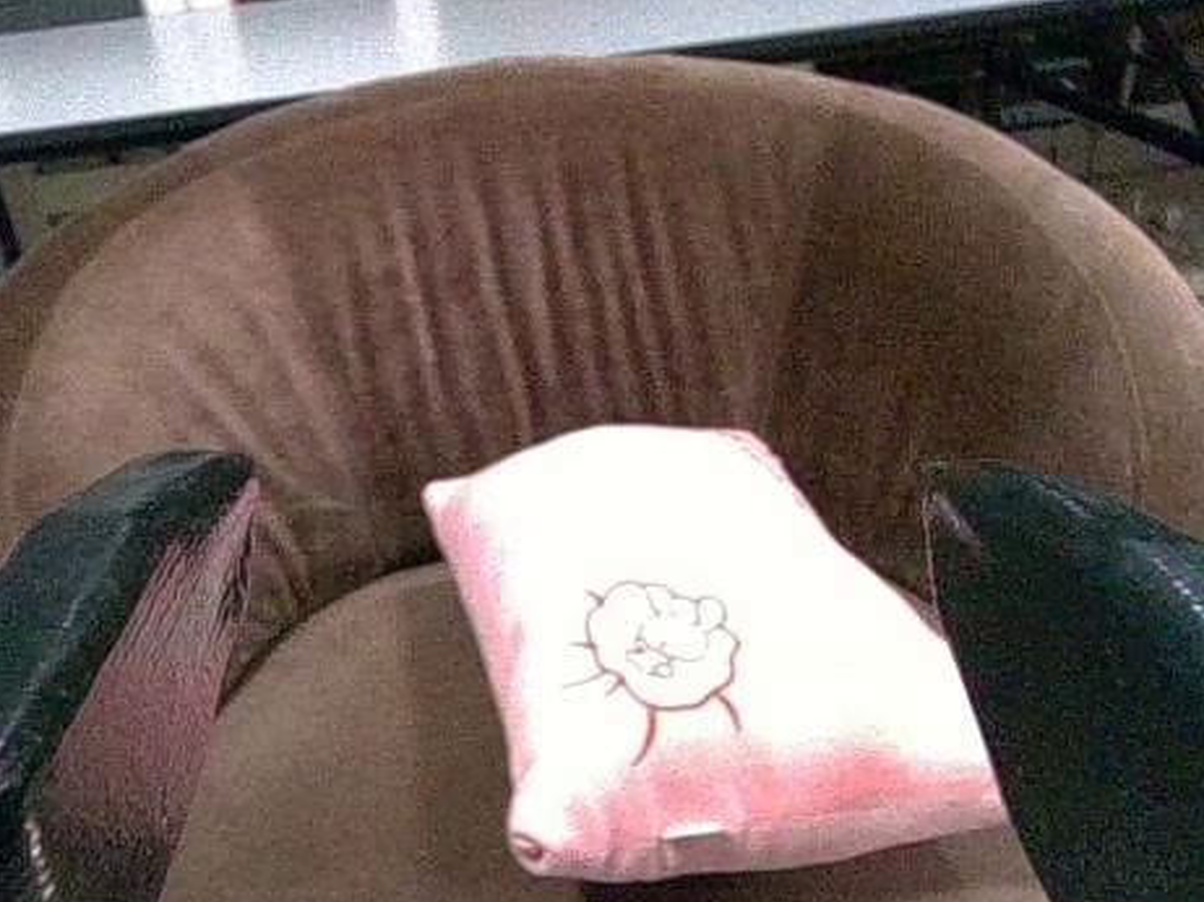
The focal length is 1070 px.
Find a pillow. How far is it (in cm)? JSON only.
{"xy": [723, 702], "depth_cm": 47.7}
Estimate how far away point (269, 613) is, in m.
0.77
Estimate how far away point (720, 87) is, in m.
0.82
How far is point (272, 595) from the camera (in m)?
0.77
